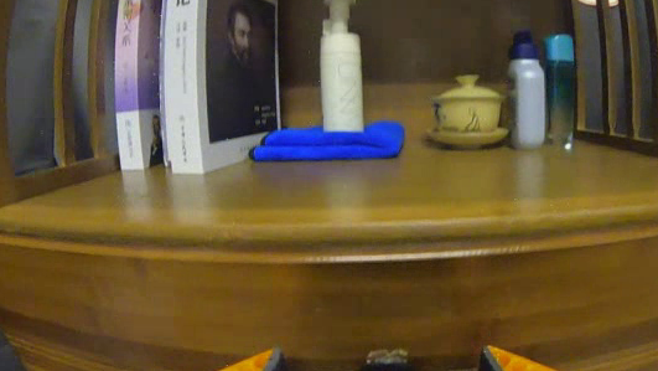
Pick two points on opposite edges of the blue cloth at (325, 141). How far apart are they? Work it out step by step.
Actual size ~ 13.3 cm
Opposite edges: (260, 144), (402, 139)
Size in the image = sqrt((402 - 260)**2 + (144 - 139)**2) = 142 px
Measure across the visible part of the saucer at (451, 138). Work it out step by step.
Actual size ~ 7.7 cm
Opposite edges: (429, 139), (504, 138)
Size in the image = sqrt((504 - 429)**2 + (139 - 138)**2) = 75 px
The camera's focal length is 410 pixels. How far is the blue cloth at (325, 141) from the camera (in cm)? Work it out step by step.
Distance from the camera = focal length * actual size / size in the image = 410 * 13.3 / 142 = 38.4 cm
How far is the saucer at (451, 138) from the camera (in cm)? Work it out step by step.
Distance from the camera = focal length * actual size / size in the image = 410 * 7.7 / 75 = 42.1 cm
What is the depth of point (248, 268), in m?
0.156
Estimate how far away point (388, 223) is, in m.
0.177
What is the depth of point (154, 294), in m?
0.156
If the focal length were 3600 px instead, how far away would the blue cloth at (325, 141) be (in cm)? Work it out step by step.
Distance from the camera = focal length * actual size / size in the image = 3600 * 13.3 / 142 = 337.2 cm
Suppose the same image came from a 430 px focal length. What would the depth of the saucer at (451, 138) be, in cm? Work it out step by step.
Distance from the camera = focal length * actual size / size in the image = 430 * 7.7 / 75 = 44.1 cm
